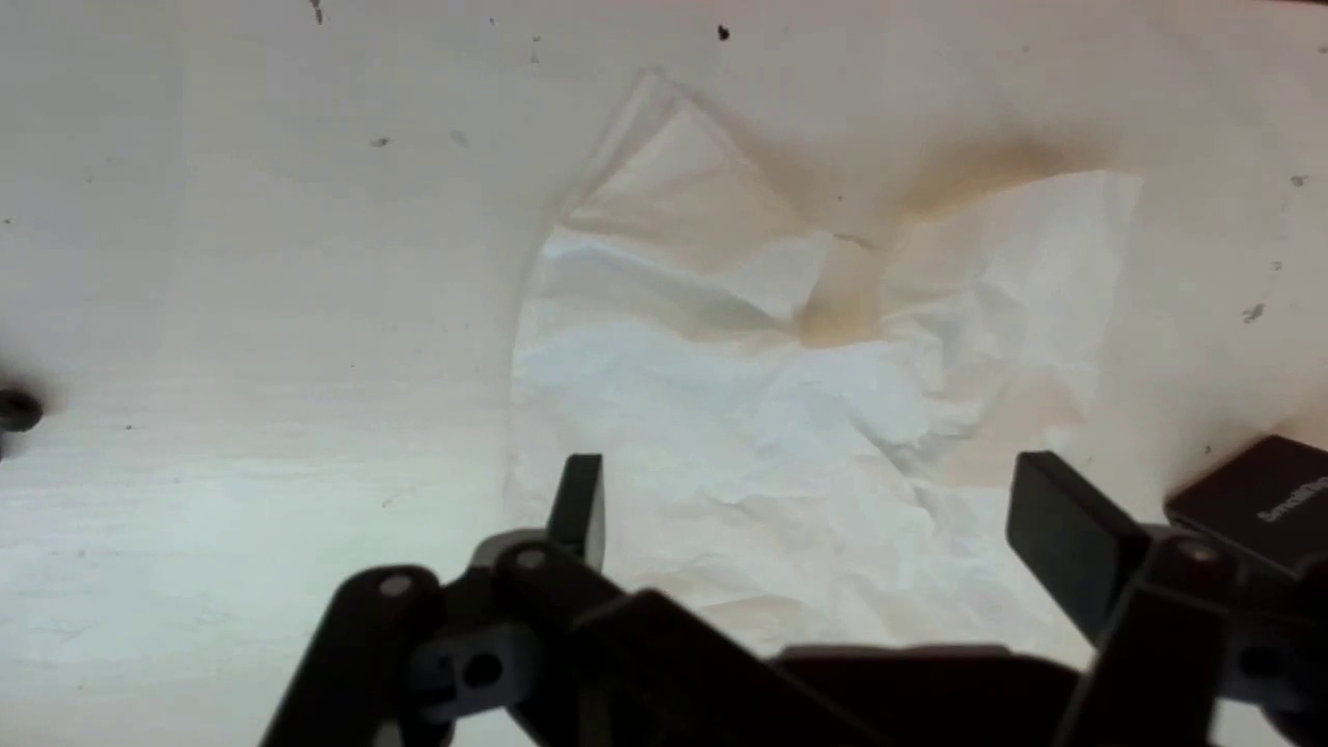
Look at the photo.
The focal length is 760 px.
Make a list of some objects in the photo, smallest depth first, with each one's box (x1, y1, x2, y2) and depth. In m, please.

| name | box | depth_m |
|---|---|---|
| small black round object | [0, 389, 44, 433] | 0.223 |
| crumpled white tissue paper | [506, 79, 1140, 654] | 0.265 |
| black box | [1165, 436, 1328, 575] | 0.270 |

